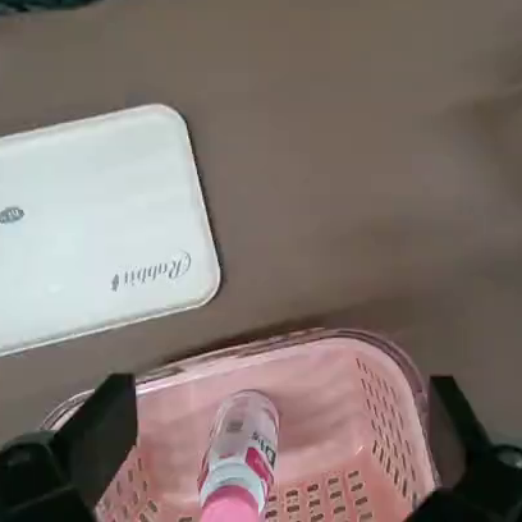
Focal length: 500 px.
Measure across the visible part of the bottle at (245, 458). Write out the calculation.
Real size ≈ 5.6 cm
Opposite edges: (207, 452), (275, 464)
Size in pixels = √((275 - 207)² + (464 - 452)²) = 69 px
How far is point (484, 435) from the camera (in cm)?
10.9
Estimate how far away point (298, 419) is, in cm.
53.3
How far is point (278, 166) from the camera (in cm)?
54.3
